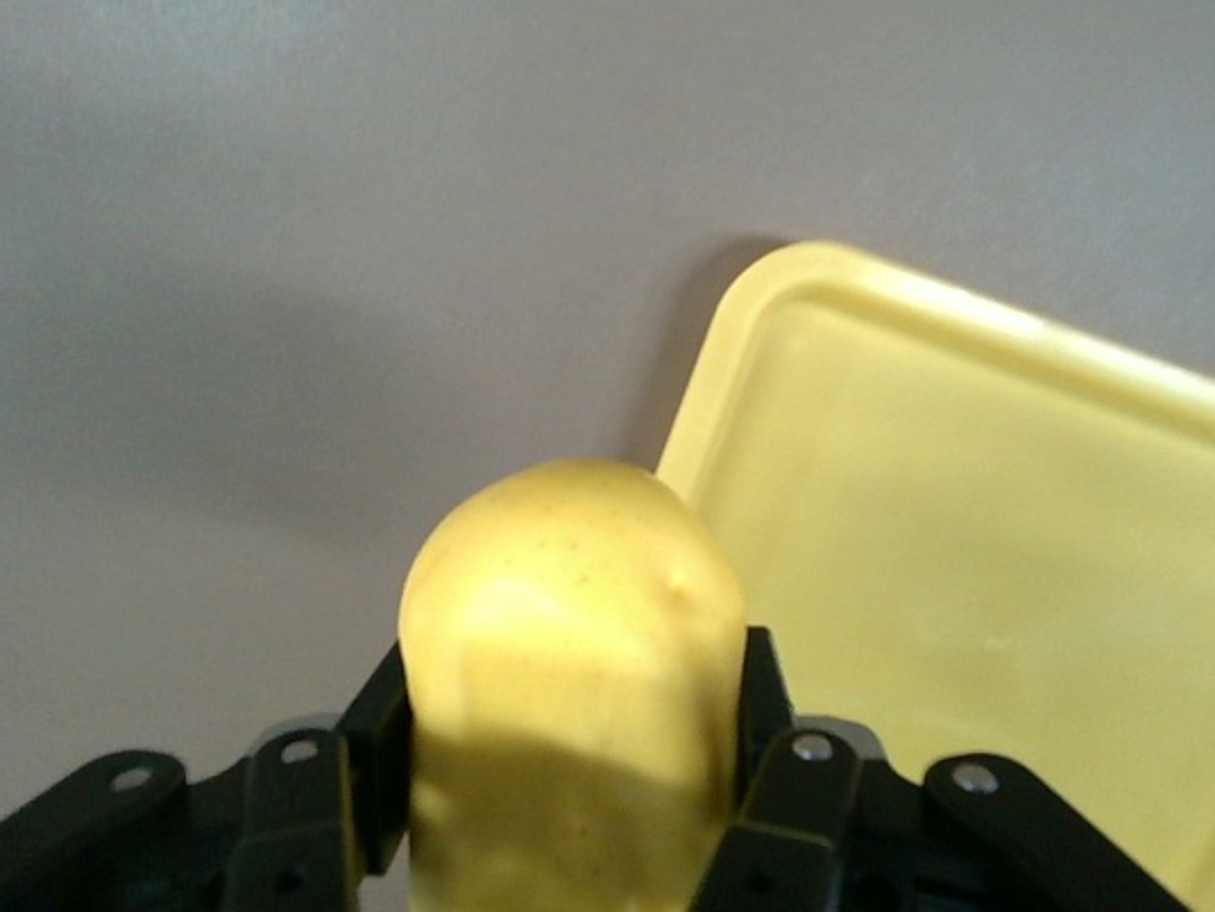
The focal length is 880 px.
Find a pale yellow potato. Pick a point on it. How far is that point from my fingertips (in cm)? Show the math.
Where the fingertips would meet: pixel (586, 709), depth ~ 16.4 cm
Pale yellow potato: pixel (572, 622), depth ~ 13.4 cm
Forward = object depth - fingertip depth = 13.4 - 16.4 = -3.0 cm
Right of the fingertips ~ 0.0 cm
Down from the fingertips ~ -2.5 cm
Total distance = sqrt(forward**2 + right**2 + down**2) = sqrt((-3.0)**2 + 0.0**2 + (-2.5)**2) = 3.9 cm
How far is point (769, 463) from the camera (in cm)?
34.4
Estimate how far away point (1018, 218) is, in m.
0.325
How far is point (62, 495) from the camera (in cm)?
35.2
